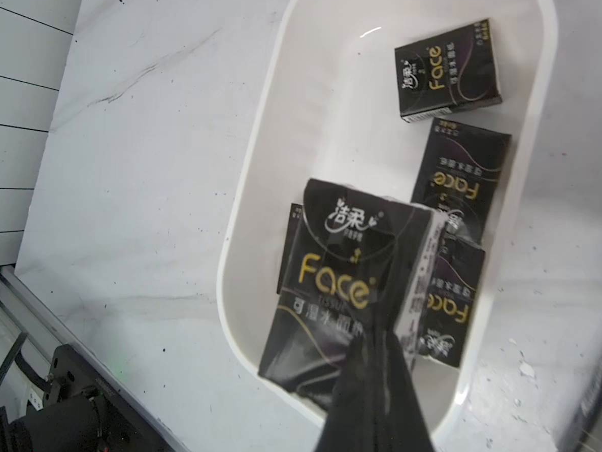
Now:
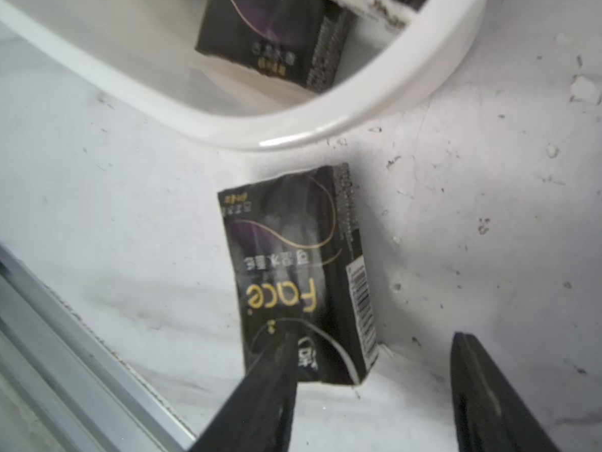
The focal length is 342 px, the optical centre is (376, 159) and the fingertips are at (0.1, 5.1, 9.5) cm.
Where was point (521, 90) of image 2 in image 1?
[496, 366]
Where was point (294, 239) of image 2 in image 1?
out of view
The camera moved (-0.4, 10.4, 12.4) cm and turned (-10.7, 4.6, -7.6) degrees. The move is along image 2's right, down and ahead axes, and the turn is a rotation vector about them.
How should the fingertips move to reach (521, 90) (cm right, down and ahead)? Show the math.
Same point in image 1: (496, 366)
Lens distortion: small, but non-square pixels can throw off triangulation
Depth by eye ≈ 10.7 cm
Right of the camera ≈ 4.6 cm
Down from the camera ≈ -2.0 cm
Offset = (right, down, depth) − fingertips = (4.6, -2.0, 10.7) − (0.1, 5.1, 9.5) = (4.5, -7.1, 1.2) cm
Would closing now pinch that exact spot? no
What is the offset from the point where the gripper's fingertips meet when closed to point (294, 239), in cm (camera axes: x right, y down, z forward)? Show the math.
Same point in image 1: out of view, so can't triangulate
Depth by eye ≈ 10.8 cm
Right of the camera = (x − centre x) × depth / focal length = (294 − 376) × 10.8 / 342 = -2.6 cm
Down from the camera = (y − centre y) × depth / focal length = (239 − 159) × 10.8 / 342 = 2.5 cm
Offset = (right, down, depth) − fingertips = (-2.6, 2.5, 10.8) − (0.1, 5.1, 9.5) = (-2.7, -2.6, 1.3) cm
Would closing now pinch that exact spot? no
